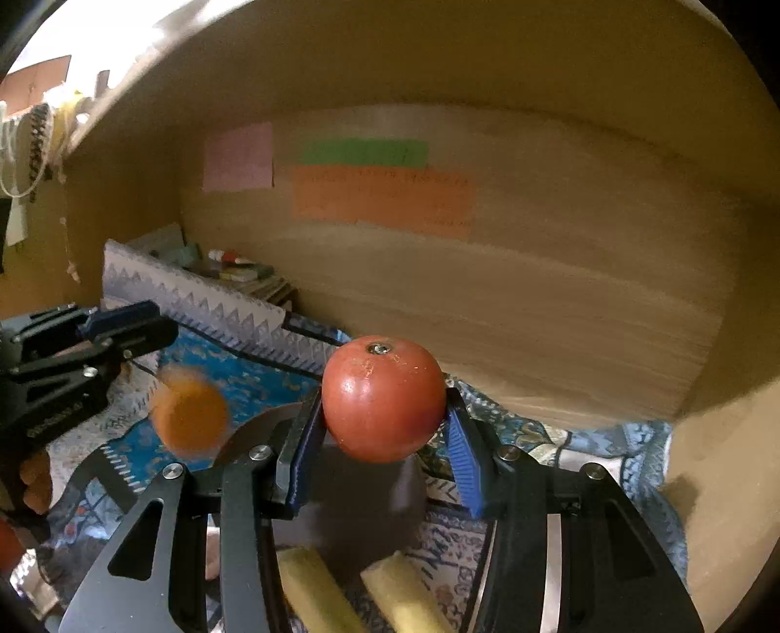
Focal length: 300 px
- true width of the red tomato at (x=383, y=385): 42 mm
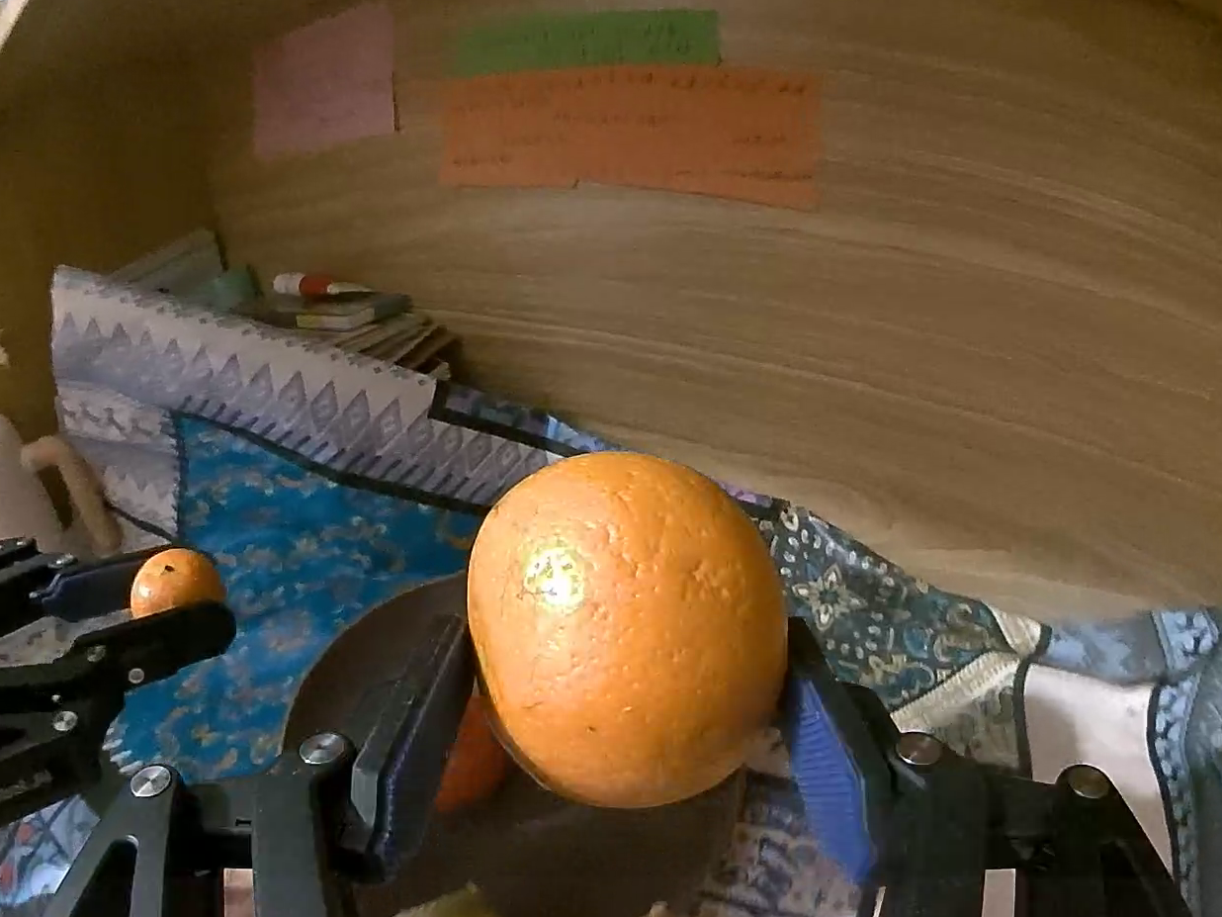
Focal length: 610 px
- true width of the orange at (x=623, y=595): 50 mm
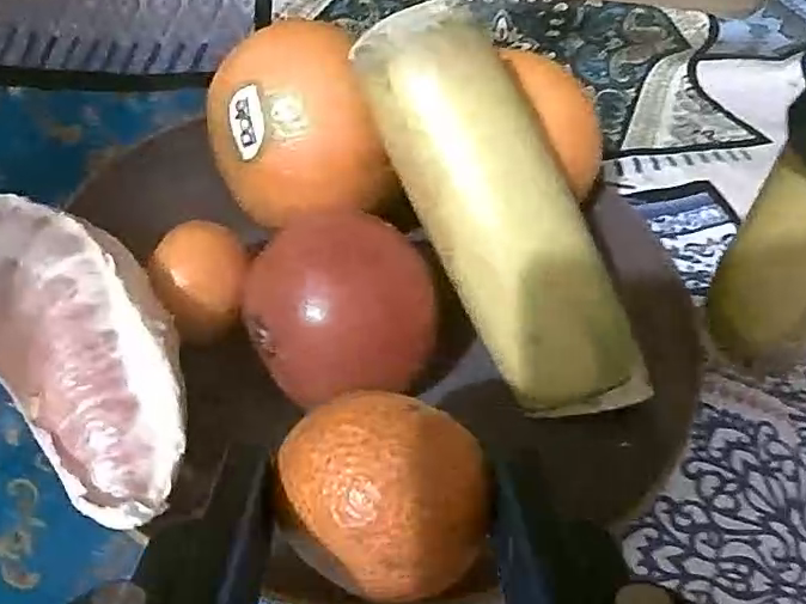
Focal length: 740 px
- true width of the pale yellow-green peeled stick at (x=465, y=142): 37 mm
